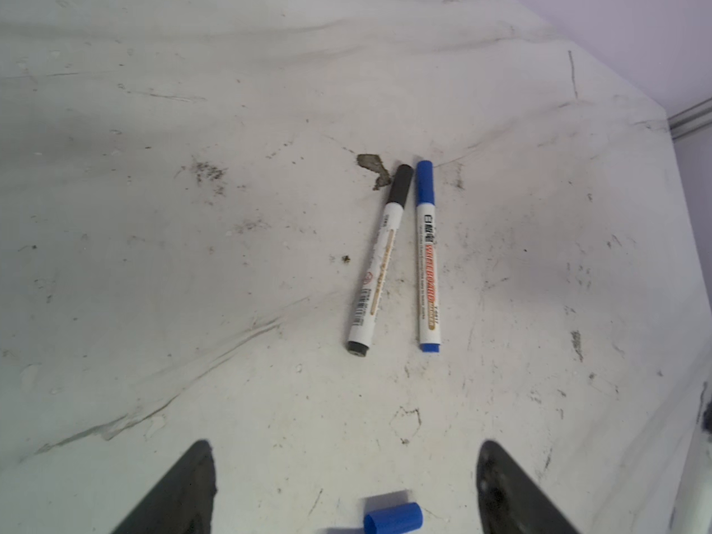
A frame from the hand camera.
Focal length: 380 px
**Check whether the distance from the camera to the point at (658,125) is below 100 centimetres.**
Yes

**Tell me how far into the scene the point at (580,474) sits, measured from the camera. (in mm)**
333 millimetres

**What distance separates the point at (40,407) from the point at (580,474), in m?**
0.384 metres

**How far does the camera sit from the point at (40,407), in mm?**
163 millimetres

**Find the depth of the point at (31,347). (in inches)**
6.5 inches

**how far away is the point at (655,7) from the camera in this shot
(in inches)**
18.2 inches

